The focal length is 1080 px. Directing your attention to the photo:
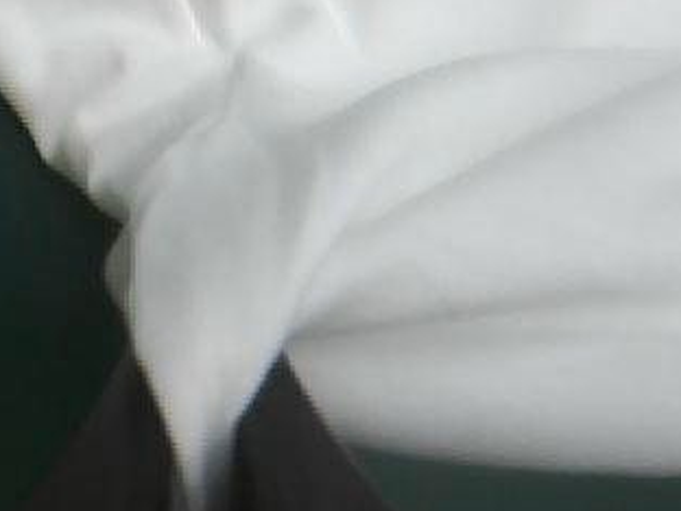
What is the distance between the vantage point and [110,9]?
0.21 m

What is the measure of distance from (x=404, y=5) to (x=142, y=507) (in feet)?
0.53

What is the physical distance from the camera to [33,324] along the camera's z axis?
22.9cm

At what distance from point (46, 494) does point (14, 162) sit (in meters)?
0.16

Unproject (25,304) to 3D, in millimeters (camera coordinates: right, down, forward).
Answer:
(-67, 11, 228)

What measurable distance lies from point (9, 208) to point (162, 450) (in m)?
0.15

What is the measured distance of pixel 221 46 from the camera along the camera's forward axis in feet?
0.71

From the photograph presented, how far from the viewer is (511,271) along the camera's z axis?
0.22 metres

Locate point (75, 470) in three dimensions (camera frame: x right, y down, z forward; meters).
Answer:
(-0.022, 0.017, 0.088)

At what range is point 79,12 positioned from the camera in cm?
21.2

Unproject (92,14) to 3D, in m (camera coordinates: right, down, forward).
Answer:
(-0.050, -0.049, 0.212)

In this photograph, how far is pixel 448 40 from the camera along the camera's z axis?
22.7 centimetres

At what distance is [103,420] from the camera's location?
0.10 metres

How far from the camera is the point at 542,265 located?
0.22 metres

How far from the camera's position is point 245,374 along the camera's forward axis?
106 mm
